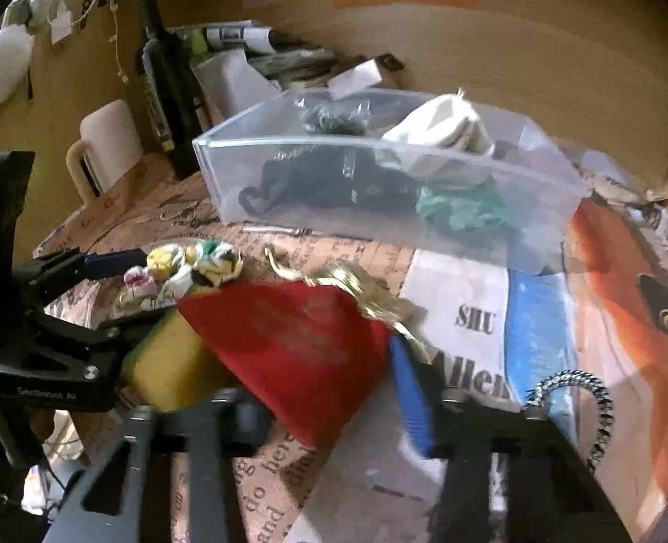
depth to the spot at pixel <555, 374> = 10.2 centimeters
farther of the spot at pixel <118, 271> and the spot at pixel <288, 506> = the spot at pixel <118, 271>
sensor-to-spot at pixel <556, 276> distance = 15.3 centimeters
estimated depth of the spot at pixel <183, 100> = 27.0 centimeters
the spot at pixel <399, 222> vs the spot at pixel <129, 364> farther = the spot at pixel <399, 222>
